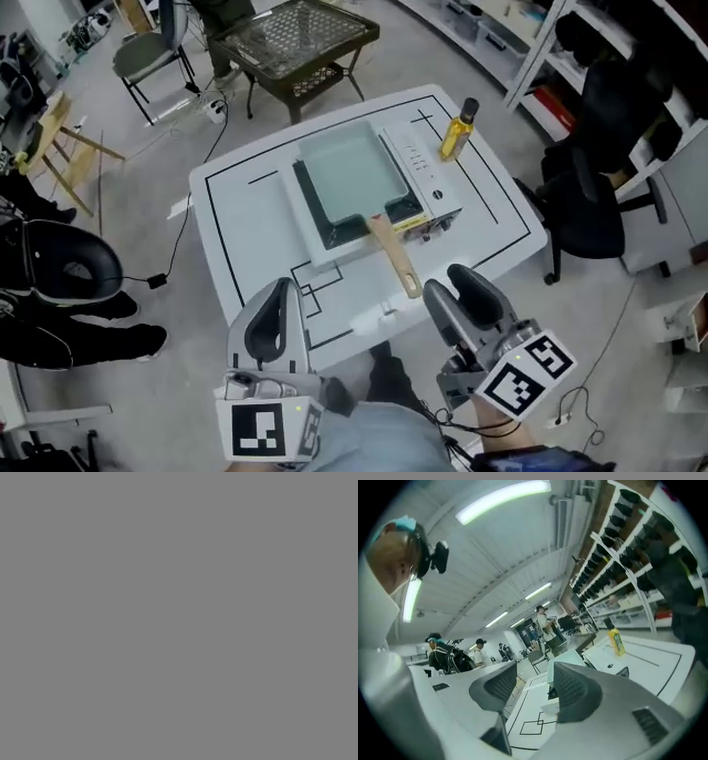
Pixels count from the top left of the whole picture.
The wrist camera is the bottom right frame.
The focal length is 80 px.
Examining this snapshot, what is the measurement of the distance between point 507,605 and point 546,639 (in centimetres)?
295.5

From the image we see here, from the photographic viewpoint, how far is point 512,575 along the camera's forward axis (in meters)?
2.053

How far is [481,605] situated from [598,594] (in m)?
3.870

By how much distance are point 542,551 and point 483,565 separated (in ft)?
5.439

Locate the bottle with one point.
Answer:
(615, 639)

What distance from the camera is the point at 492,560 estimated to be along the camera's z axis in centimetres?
150.9

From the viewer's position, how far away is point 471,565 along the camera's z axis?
1.290m

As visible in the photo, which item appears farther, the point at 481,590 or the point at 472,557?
the point at 481,590

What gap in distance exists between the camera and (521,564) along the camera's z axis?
6.646 ft

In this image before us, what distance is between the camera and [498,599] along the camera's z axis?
307.3cm

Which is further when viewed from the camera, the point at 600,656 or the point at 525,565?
the point at 525,565

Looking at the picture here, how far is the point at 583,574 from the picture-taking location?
1871 millimetres

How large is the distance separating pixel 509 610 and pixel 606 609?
4.147 m

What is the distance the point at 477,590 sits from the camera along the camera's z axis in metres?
2.026

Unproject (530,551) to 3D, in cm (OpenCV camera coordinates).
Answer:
(-11.2, -186.6, 183.4)

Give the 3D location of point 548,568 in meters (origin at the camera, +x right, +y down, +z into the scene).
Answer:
(0.578, -2.124, 2.953)

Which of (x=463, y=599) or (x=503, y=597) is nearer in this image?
(x=463, y=599)

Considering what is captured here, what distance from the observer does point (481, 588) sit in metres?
2.071
